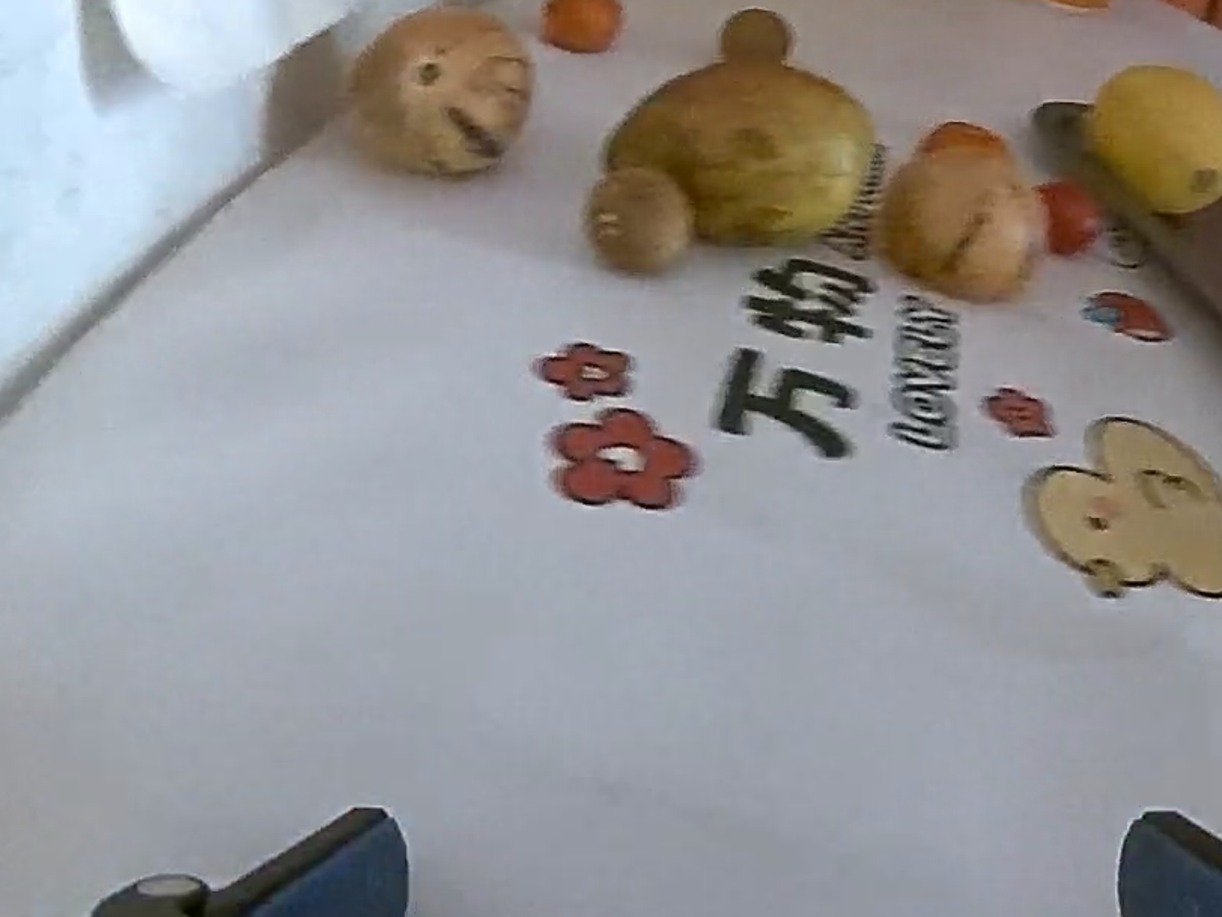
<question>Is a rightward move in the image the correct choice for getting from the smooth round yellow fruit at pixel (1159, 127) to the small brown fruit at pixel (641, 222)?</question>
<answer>No.</answer>
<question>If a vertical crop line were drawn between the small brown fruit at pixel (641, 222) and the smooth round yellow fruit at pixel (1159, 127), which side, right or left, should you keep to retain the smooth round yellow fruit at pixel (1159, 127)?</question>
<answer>Right.</answer>
